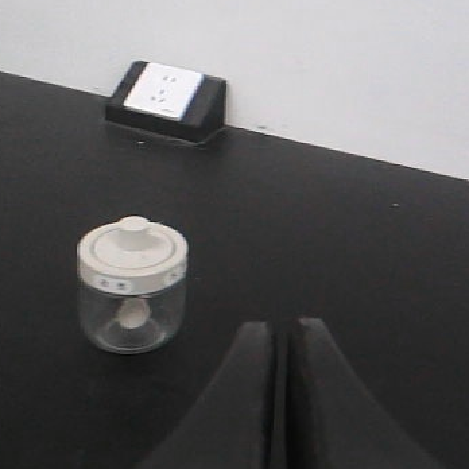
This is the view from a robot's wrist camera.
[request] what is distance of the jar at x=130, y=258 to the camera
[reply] ~484 millimeters.
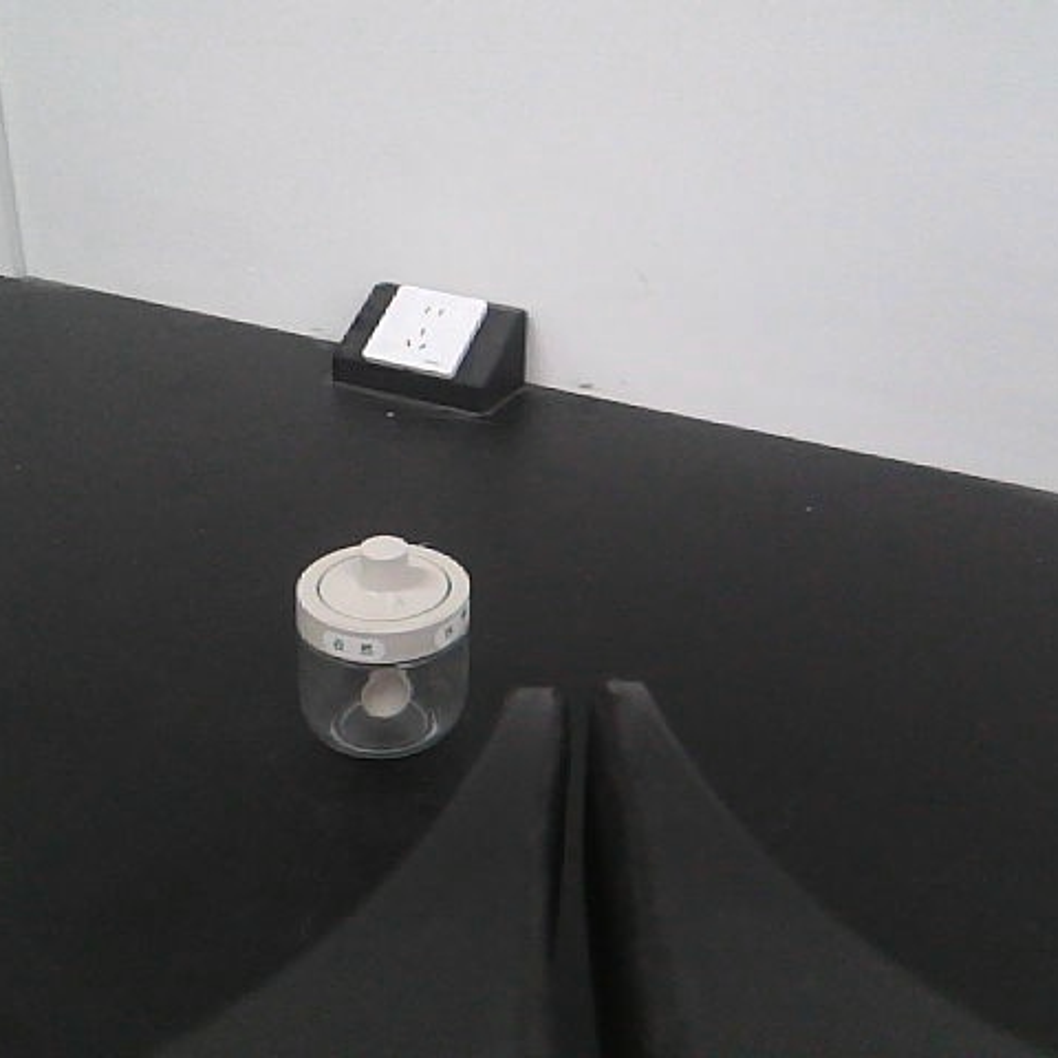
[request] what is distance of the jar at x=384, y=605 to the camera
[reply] ~489 millimeters.
